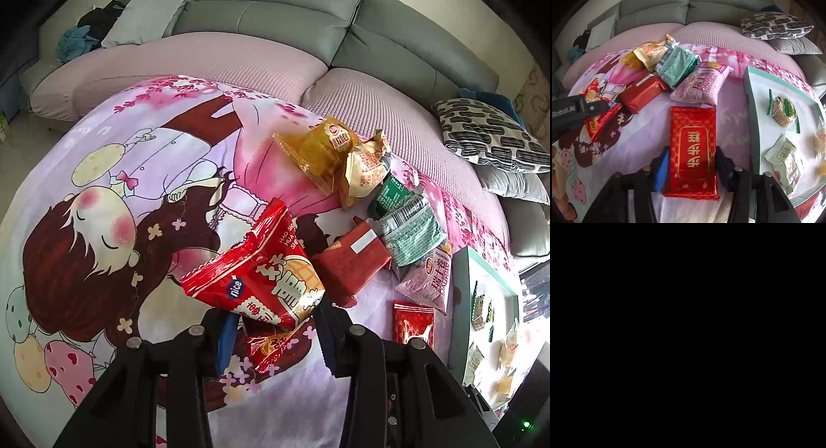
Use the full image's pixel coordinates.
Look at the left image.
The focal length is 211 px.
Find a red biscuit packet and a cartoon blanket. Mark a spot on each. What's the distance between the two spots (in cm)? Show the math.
Red biscuit packet: at (260, 276), depth ≈ 9.2 cm
Cartoon blanket: at (103, 206), depth ≈ 14.0 cm
Offset across the image ≈ 15.3 cm
Depth offset = 14.0 - 9.2 = 4.8 cm
Straight-line distance = √(offset across the image² + depth offset²) = √(15.3² + 4.8²) = 16.0 cm
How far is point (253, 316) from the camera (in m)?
0.081
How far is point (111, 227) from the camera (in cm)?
13.9
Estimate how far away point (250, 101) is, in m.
0.261
